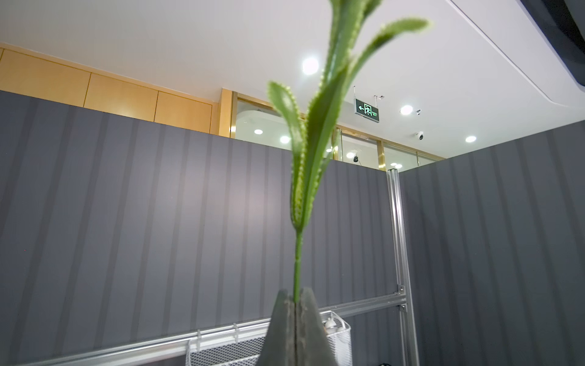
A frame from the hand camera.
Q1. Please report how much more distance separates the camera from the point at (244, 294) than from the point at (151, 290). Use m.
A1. 0.087m

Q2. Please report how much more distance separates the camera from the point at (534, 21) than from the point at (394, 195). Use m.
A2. 0.506m

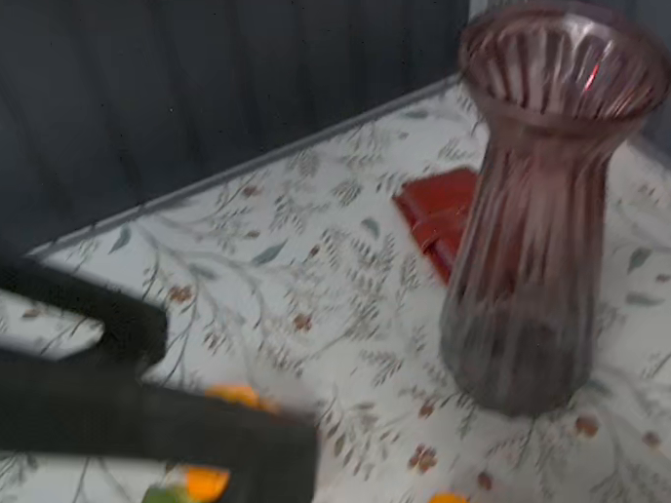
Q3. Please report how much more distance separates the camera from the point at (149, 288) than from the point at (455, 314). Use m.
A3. 0.121m

